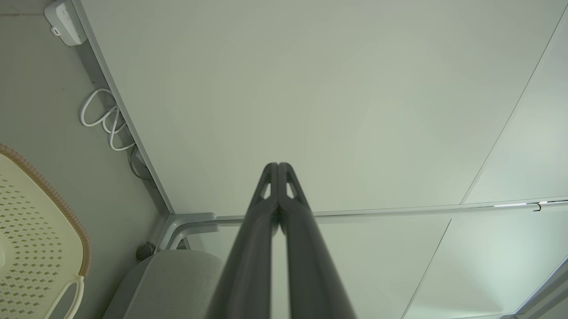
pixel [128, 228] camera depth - 73 centimeters
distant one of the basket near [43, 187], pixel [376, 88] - pixel [376, 88]
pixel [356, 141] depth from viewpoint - 71 centimeters
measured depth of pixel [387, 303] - 137 centimeters
